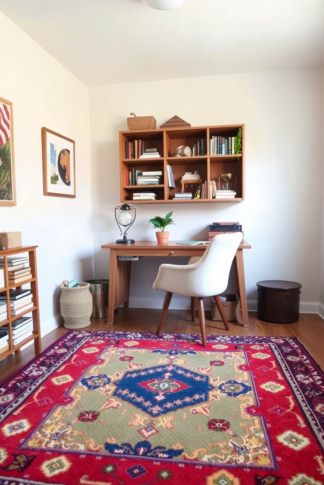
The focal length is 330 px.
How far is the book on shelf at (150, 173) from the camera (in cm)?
344.5
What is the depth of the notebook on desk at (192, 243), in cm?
318.2
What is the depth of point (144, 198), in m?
3.469
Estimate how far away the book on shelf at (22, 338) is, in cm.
221.7
